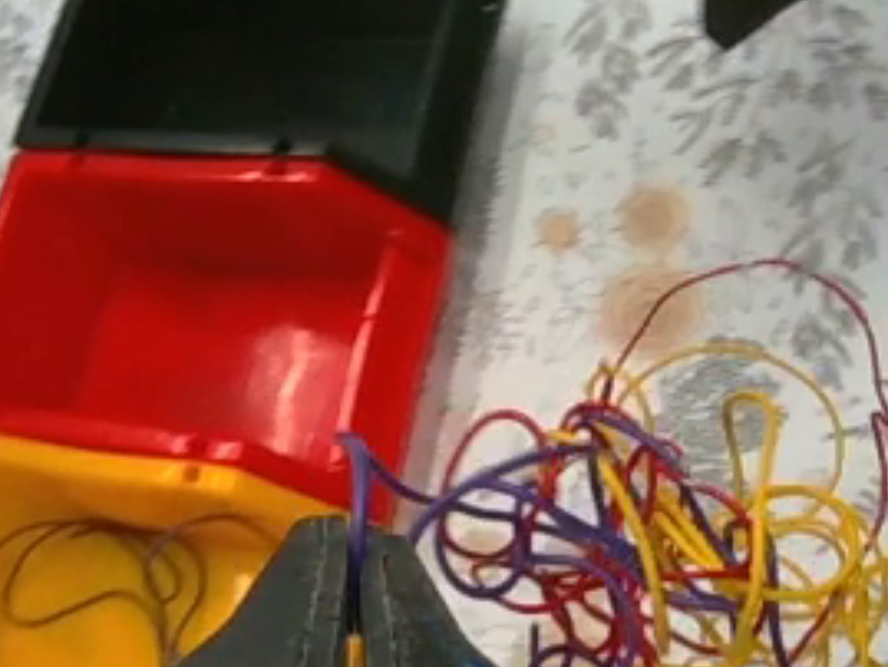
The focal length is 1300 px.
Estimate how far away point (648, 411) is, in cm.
49.3
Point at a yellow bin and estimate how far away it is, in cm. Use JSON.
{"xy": [37, 582], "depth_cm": 53.9}
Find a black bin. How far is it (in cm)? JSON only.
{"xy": [295, 31], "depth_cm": 60.1}
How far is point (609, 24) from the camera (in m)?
0.563
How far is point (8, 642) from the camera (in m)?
0.532
